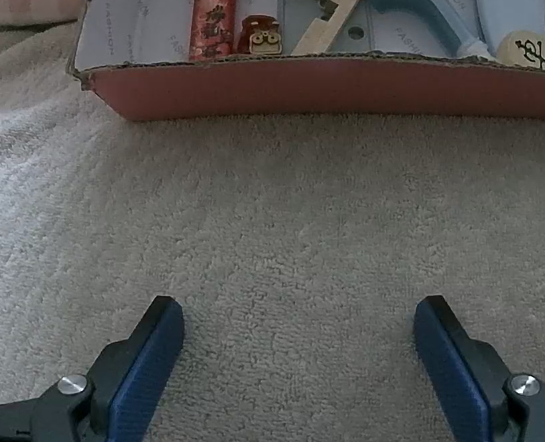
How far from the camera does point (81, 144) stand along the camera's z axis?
0.169m

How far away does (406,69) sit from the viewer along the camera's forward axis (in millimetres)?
126

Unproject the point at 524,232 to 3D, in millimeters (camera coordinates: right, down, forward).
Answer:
(95, 6, 135)

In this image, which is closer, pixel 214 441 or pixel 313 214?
pixel 214 441

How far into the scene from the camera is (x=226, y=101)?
0.154m

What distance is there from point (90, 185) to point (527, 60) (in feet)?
0.631

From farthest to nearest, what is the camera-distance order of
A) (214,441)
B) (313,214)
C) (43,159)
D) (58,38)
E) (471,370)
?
1. (58,38)
2. (43,159)
3. (313,214)
4. (214,441)
5. (471,370)

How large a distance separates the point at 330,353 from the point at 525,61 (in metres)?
0.142

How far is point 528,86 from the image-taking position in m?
0.129

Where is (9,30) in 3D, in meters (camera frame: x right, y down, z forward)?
(-0.179, -0.123, 0.212)

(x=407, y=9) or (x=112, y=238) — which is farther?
(x=407, y=9)

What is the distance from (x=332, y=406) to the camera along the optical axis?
0.112 m

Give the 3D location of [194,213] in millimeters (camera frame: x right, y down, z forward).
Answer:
(-28, -3, 148)

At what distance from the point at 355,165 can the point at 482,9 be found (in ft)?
0.347

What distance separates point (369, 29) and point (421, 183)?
0.250 ft

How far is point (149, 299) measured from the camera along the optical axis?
13.2 cm

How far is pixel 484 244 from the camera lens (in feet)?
0.440

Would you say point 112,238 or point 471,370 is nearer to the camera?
point 471,370

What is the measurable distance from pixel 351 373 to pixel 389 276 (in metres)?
0.035

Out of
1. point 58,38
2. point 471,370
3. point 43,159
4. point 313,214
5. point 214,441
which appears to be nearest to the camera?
point 471,370

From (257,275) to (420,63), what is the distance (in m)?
0.088

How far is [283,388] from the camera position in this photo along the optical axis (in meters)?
0.115

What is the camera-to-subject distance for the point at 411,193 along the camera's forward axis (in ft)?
0.481
